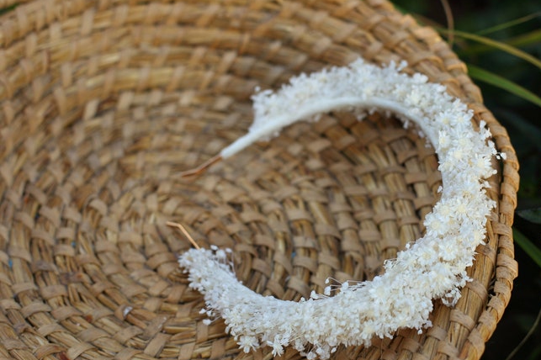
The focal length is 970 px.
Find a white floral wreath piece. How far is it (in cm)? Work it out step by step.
Location: (409, 265)
Opposite edges: (275, 353), (449, 96)
Apparent size = √((449 − 275)² + (353 − 96)²) = 310 px
Physical size ≈ 17.7 cm
Depth = focal length × physical size / apparent size = 970 × 17.7 / 310 = 55.4 cm
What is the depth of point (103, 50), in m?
0.669
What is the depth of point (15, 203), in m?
0.628
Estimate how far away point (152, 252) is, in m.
0.633
